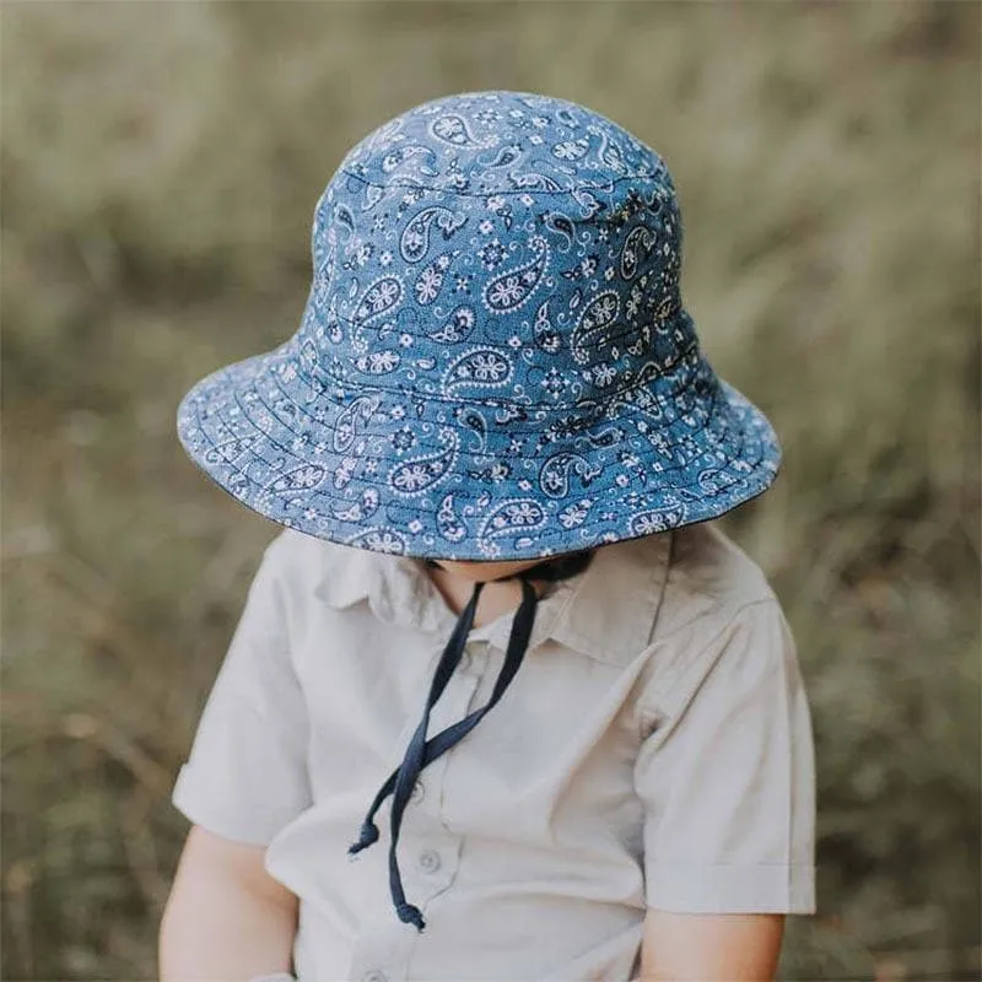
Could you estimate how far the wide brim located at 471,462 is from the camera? Its depth is about 94.7 cm.
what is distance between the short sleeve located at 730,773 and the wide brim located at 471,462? 23.4 cm
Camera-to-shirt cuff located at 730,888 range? I'd say 106.5 cm.
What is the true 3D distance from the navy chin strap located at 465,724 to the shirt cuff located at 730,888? Approximately 15.8 cm.
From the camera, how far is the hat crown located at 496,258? Maybe 93.6 cm.
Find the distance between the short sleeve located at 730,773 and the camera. It's about 106.2 cm away.
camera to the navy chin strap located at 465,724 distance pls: Around 107.1 cm.
